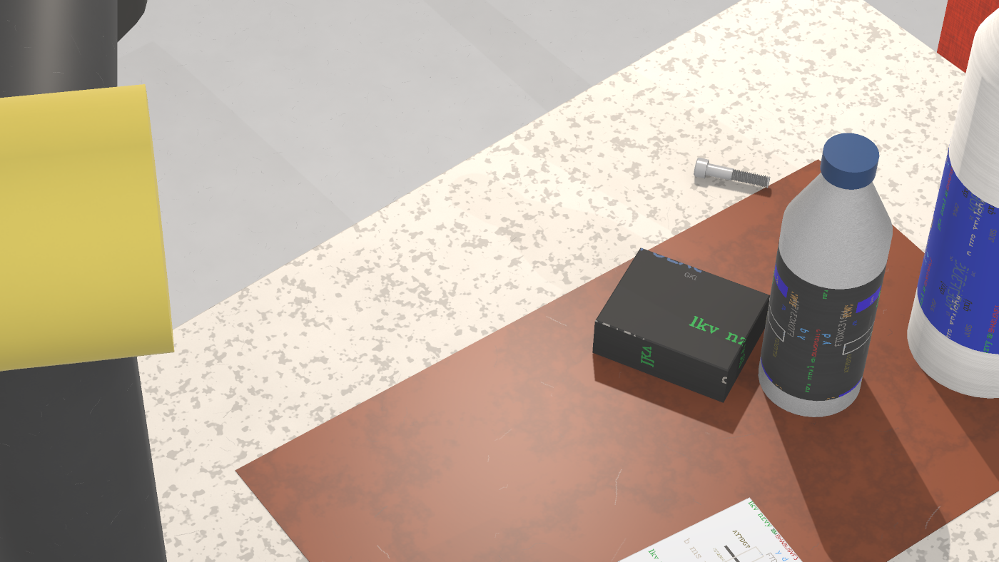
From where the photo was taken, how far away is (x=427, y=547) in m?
1.33

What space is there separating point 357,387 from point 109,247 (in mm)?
676

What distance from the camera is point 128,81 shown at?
2.50 m

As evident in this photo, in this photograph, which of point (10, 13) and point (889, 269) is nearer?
point (10, 13)

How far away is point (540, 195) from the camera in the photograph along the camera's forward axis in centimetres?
151.9

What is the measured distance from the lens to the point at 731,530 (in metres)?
1.20

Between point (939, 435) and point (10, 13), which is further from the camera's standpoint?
point (939, 435)

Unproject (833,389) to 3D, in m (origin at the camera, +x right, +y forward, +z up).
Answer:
(0.192, 1.385, -0.063)

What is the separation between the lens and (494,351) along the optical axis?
56.31 inches

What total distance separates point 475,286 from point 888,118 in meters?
0.31

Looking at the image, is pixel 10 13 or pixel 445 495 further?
pixel 445 495

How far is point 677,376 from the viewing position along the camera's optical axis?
1.41m

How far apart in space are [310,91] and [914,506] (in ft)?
4.13

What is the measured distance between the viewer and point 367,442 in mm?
1382

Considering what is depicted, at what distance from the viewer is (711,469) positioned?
1.38 metres

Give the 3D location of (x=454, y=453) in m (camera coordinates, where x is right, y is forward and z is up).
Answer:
(-0.026, 1.378, -0.099)

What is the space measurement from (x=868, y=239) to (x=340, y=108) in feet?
4.08
